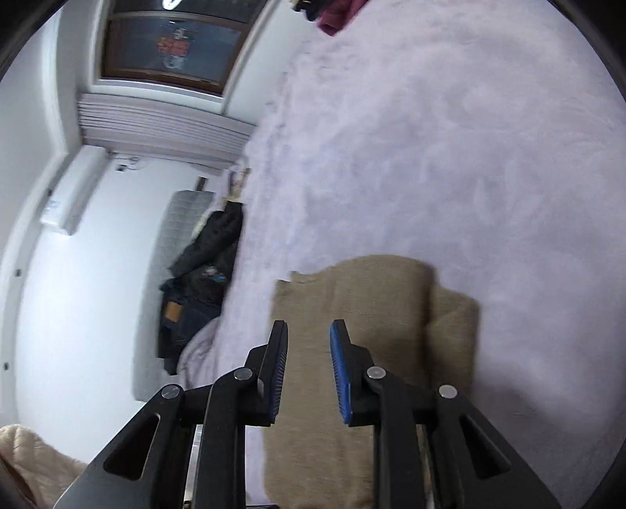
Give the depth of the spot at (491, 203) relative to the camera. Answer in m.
Looks like 0.110 m.
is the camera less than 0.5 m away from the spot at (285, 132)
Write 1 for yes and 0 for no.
0
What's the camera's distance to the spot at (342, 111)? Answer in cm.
It's 30.0 cm away.
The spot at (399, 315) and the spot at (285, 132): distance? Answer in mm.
I get 642 mm.
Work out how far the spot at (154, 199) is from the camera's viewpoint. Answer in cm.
Roughly 179.1 cm.
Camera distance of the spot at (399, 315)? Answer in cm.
It's about 15.1 cm away.
